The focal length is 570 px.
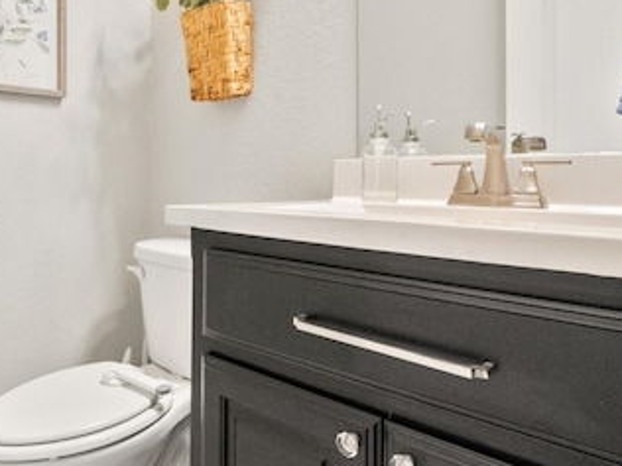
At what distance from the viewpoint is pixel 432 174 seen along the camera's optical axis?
1.26 m

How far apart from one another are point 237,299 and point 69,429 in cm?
53

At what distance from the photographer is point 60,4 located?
156 centimetres

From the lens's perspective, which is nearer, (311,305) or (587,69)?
(311,305)

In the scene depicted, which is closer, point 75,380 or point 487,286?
point 487,286

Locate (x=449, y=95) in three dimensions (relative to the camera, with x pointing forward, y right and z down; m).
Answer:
(1.30, 0.29, -0.30)

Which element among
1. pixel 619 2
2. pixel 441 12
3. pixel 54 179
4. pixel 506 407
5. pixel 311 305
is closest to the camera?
pixel 506 407

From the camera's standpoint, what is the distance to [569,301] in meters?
0.58

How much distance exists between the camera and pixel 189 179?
180 cm

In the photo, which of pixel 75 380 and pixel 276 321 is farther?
pixel 75 380

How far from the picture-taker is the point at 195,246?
95cm

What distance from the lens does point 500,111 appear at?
123 centimetres

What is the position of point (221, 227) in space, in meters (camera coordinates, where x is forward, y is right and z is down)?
(0.88, -0.14, -0.01)

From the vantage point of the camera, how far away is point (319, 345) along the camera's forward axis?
77 centimetres

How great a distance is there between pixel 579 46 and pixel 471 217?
485 millimetres

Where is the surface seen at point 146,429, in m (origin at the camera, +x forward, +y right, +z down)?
(1.21, -0.36, 0.42)

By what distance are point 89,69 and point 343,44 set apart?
810 millimetres

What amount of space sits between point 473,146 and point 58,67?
3.86 feet

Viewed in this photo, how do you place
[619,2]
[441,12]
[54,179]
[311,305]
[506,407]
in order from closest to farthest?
[506,407], [311,305], [619,2], [441,12], [54,179]

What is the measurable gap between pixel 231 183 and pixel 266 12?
19.8 inches

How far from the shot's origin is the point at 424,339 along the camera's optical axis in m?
0.67

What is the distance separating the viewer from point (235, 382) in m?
0.88
